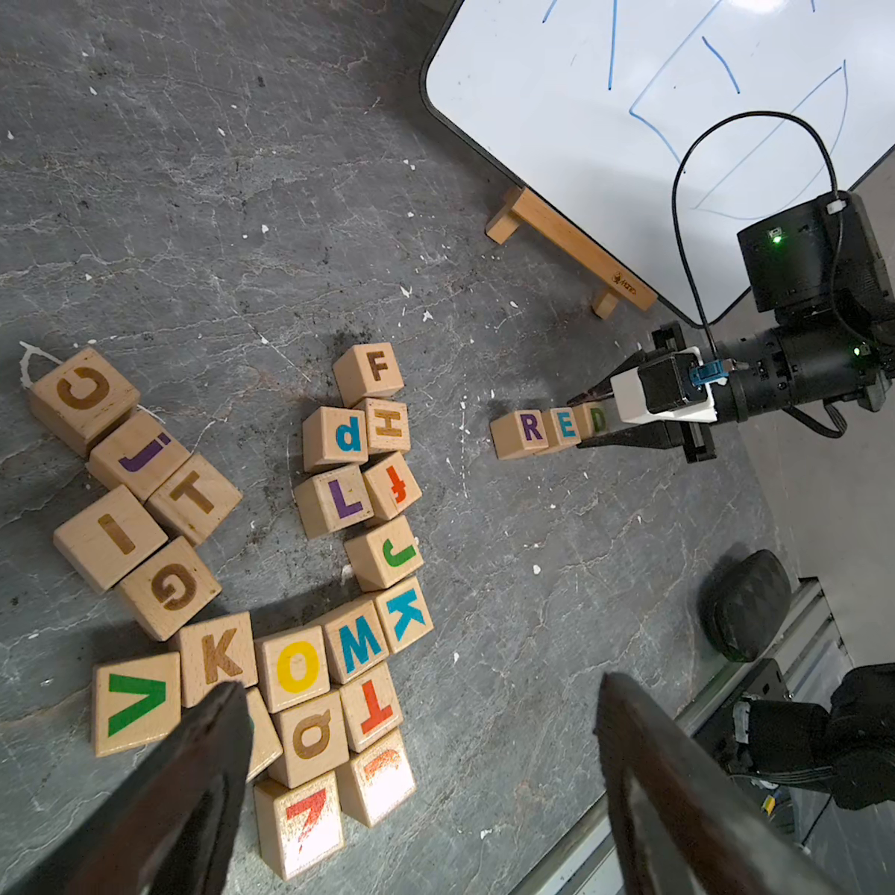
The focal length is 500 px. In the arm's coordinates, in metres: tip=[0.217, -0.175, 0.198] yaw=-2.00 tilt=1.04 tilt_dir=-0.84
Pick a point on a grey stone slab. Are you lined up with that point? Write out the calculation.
Grey stone slab: at (188, 184)
Going straight down, the gripper lands at: (198, 695)
Error right in the image ~ -0.058 m
Error up in the image ~ 0.266 m
Image right, in the arm's axes = (cos(yaw), sin(yaw)) = (cos(-2.00), sin(-2.00)) = (-0.416, -0.909)
Image up, in the arm's axes = (-sin(yaw), cos(yaw)) = (0.909, -0.416)
Move = error right * image right + error up * image up = -0.058 * (-0.416, -0.909) + 0.266 * (0.909, -0.416) = (0.266, -0.058) m
Goal = tip + move = (0.217, -0.175) + (0.266, -0.058) = (0.483, -0.233) m
Length of the move = sqrt(0.266**2 + (-0.058)**2) = 0.272 m
Lined up (within 0.02 m)? 0.272 >= 0.02, so no
